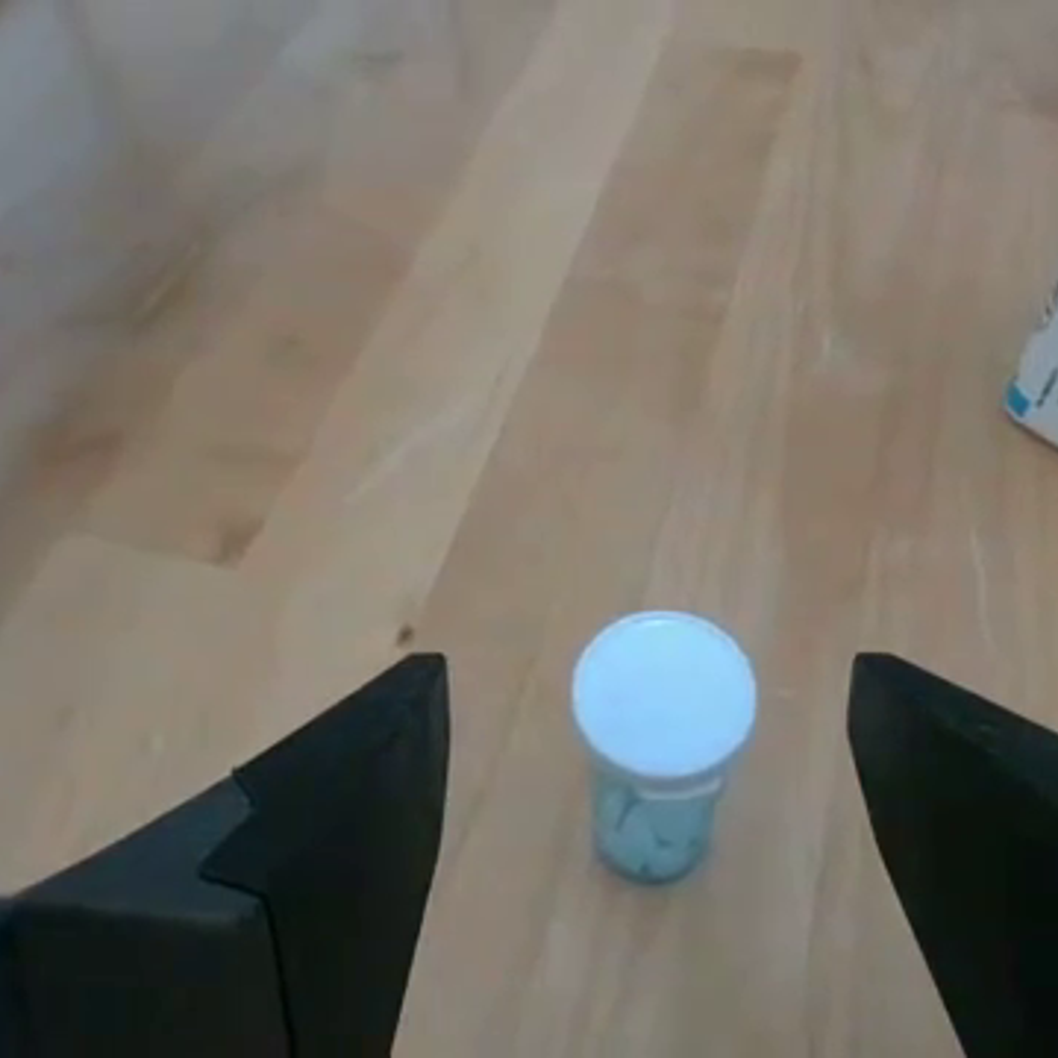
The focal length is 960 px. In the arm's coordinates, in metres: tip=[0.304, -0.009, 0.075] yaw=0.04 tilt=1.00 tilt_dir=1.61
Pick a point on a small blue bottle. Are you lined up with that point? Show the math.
Small blue bottle: pixel (665, 745)
Spot straight below the gripper: (632, 798)
Gap right in the picture ≈ 0.004 m
Gap up in the picture ≈ 0.006 m
Picture right, in the arm's axes = (cos(yaw), sin(yaw)) = (cos(0.04), sin(0.04)) = (0.999, 0.040)
Picture up, in the arm's axes = (-sin(yaw), cos(yaw)) = (-0.040, 0.999)
Move = gap right × picture right + gap up × picture up = 0.004 × (0.999, 0.040) + 0.006 × (-0.040, 0.999) = (0.004, 0.006) m
New position = tip + move = (0.304, -0.009) + (0.004, 0.006) = (0.308, -0.003) m
Distance to move = √(0.004² + 0.006²) = 0.007 m
Lined up (within 0.02 m)? 0.007 < 0.02, so yes
